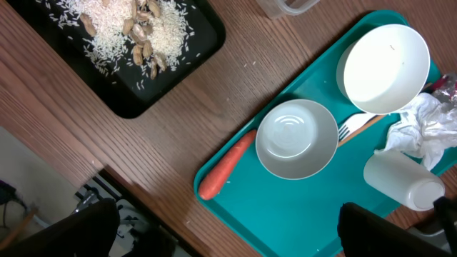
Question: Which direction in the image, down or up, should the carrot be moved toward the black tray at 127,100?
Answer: Up

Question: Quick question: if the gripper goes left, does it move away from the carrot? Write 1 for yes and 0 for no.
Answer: 0

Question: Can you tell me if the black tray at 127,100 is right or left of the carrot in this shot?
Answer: Left

